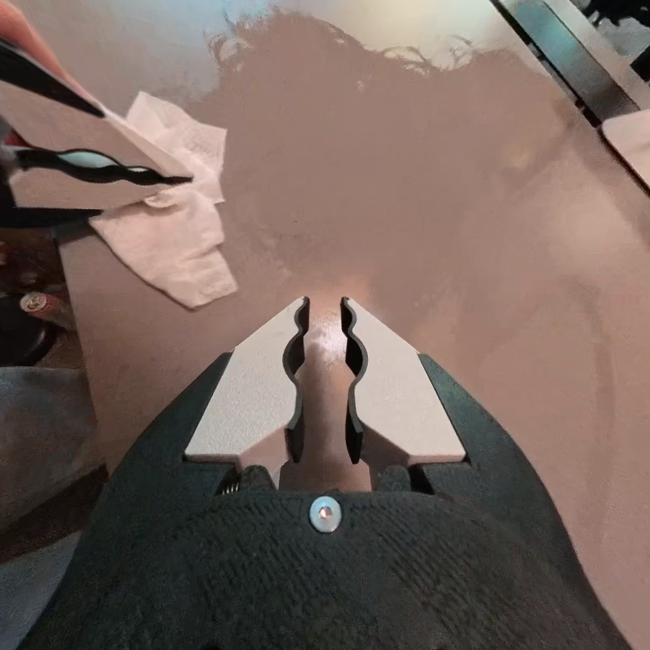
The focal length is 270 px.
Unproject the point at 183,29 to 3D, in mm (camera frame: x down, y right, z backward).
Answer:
(-296, -142, -273)

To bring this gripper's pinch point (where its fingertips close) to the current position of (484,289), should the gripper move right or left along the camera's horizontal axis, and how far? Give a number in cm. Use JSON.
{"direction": "right", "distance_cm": 14.0}

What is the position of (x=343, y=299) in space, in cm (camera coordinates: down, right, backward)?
(-1.3, 0.9, -13.4)

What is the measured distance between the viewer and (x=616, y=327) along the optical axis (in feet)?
0.823

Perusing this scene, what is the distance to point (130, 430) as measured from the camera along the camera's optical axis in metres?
0.161

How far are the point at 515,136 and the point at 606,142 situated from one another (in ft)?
0.457

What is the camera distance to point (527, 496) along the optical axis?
0.056 meters

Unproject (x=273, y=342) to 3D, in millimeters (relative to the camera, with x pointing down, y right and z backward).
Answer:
(6, -19, -99)

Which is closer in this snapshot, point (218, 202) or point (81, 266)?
point (81, 266)

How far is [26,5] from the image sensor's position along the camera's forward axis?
24.7 cm

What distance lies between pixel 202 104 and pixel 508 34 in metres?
0.444

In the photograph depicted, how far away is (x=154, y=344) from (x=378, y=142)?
10.70 inches

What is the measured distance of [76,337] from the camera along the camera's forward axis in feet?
2.737

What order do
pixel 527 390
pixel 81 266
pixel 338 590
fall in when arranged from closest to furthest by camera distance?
pixel 338 590
pixel 81 266
pixel 527 390

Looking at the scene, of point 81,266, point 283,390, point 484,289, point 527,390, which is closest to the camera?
point 283,390

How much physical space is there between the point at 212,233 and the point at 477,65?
406 millimetres

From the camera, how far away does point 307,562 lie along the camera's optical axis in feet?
0.144

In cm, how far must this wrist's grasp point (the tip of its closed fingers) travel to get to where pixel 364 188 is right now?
15.2

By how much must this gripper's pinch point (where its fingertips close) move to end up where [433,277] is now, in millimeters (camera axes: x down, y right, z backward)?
(-26, 93, -81)

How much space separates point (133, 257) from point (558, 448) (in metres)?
0.339

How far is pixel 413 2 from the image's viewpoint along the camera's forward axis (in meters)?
0.365

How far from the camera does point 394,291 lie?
22.2 centimetres

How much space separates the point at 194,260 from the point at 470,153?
0.986 ft

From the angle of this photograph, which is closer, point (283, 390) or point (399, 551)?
point (399, 551)

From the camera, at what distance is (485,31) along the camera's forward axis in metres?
0.375

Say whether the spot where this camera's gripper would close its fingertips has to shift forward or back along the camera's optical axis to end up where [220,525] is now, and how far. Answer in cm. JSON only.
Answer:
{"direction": "back", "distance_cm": 10.5}

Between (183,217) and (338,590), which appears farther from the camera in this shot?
(183,217)
